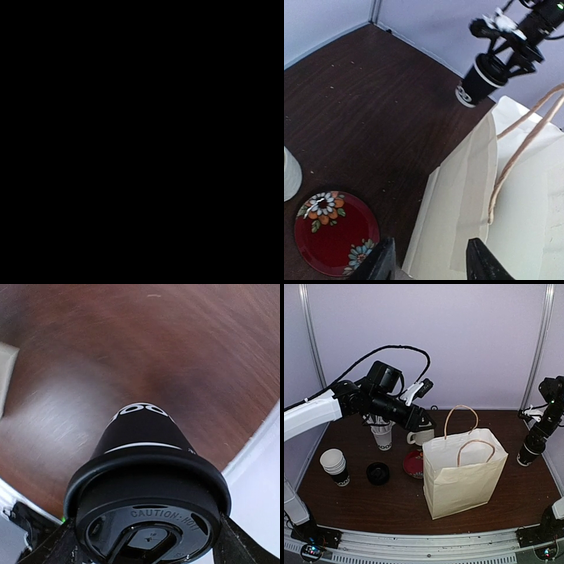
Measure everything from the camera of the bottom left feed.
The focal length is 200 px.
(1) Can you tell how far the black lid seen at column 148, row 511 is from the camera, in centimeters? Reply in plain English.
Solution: From where the picture was taken, the black lid seen at column 148, row 511 is about 7.4 centimeters away.
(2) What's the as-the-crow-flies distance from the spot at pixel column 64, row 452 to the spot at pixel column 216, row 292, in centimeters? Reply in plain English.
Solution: The straight-line distance between the spot at pixel column 64, row 452 and the spot at pixel column 216, row 292 is 31.7 centimeters.
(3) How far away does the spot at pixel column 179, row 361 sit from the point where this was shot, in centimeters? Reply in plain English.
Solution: The distance between the lens and the spot at pixel column 179, row 361 is 24.4 centimeters.
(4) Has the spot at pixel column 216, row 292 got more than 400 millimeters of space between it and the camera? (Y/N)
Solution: N
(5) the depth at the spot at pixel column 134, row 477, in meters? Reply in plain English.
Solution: In this image, the depth of the spot at pixel column 134, row 477 is roughly 0.077 meters.
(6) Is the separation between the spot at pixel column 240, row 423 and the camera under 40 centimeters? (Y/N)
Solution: Y
